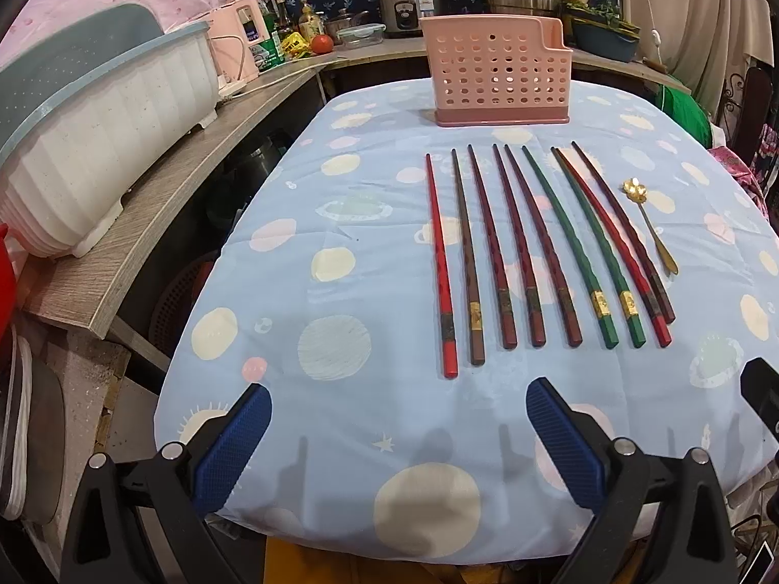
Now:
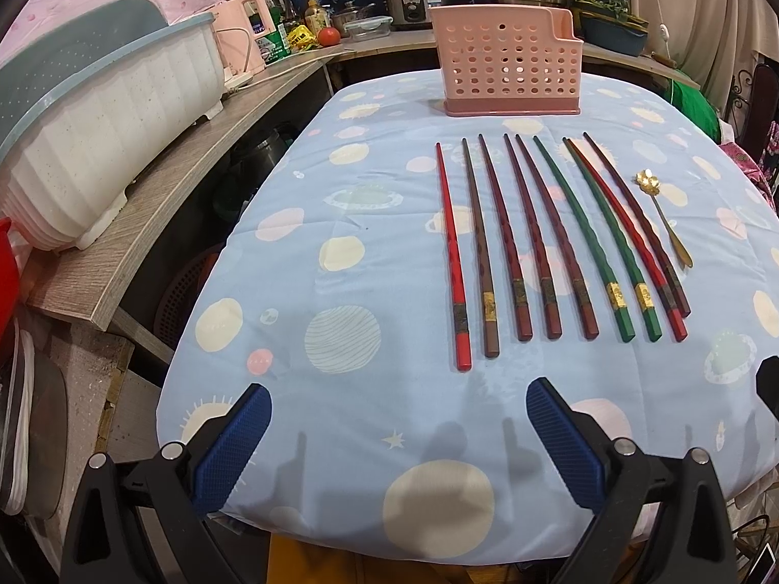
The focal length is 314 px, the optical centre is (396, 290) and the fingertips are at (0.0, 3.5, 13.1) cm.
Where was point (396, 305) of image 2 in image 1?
[385, 314]
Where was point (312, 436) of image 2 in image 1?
[311, 439]
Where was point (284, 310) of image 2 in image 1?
[277, 319]
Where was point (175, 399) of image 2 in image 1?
[172, 405]
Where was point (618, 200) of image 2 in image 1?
[604, 208]
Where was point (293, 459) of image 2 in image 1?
[294, 462]
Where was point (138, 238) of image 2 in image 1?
[134, 247]
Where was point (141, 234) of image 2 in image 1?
[137, 244]
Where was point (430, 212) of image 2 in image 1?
[419, 223]
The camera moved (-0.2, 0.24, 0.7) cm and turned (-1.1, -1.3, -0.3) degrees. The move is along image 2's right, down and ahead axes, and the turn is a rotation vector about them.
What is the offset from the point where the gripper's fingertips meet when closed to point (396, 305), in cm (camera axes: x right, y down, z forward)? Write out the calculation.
Same point in image 1: (385, 314)
Lens distortion: small
Without the rotation = (385, 314) rotated by (1.1, 1.3, 0.3) degrees = (392, 308)
Shift in x = 392 − 396 = -4 px, too small to triangulate
Estimated depth ≈ 19.1 cm
Right of the camera = (x − centre x) × depth ÷ focal length = (396 − 396) × 19.1 ÷ 314 = 0.0 cm
Down from the camera = (y − centre y) × depth ÷ focal length = (305 − 290) × 19.1 ÷ 314 = 0.9 cm
From the fingertips = (right, down, depth) − fingertips = (0.0, 0.9, 19.1) − (0.0, 3.5, 13.1) = (0.0, -2.6, 6.0) cm
Would closing now pinch that exact spot? no
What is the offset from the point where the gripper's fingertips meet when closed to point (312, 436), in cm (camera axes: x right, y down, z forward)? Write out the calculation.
Same point in image 1: (311, 439)
Lens distortion: too large to triangulate
Estimated depth ≈ 15.1 cm
Right of the camera ≈ -4.5 cm
Down from the camera ≈ 7.8 cm
From the fingertips = (right, down, depth) − fingertips = (-4.5, 7.8, 15.1) − (0.0, 3.5, 13.1) = (-4.5, 4.3, 2.0) cm
Would closing now pinch that exact spot? no
